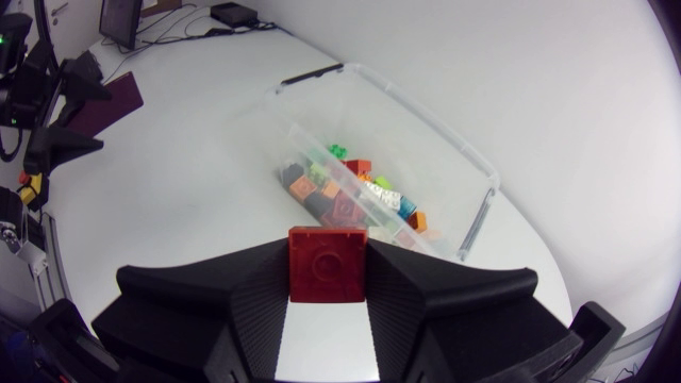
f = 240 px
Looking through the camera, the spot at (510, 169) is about four hundred eighty-eight millimetres away.
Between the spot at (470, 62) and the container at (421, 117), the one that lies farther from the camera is the spot at (470, 62).
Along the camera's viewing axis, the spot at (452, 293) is forty millimetres out.
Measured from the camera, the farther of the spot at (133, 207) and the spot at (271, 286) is the spot at (133, 207).
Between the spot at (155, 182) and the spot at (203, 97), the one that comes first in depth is the spot at (155, 182).
